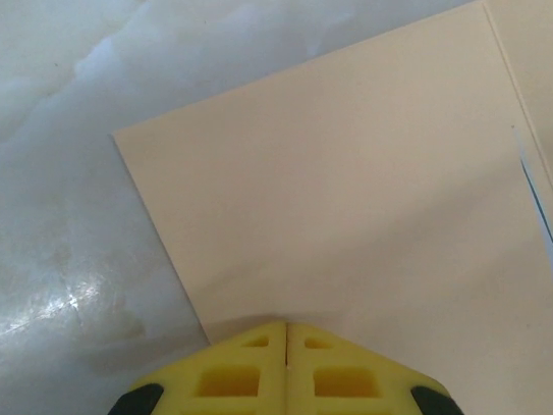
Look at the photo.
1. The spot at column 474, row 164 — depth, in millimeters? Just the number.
110
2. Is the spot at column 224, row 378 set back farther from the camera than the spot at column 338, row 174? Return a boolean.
False
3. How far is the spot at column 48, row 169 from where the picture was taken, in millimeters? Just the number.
84
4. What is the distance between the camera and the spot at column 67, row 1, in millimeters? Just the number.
85
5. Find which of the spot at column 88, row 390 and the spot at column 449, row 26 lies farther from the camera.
spot at column 449, row 26
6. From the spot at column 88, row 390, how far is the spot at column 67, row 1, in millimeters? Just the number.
83
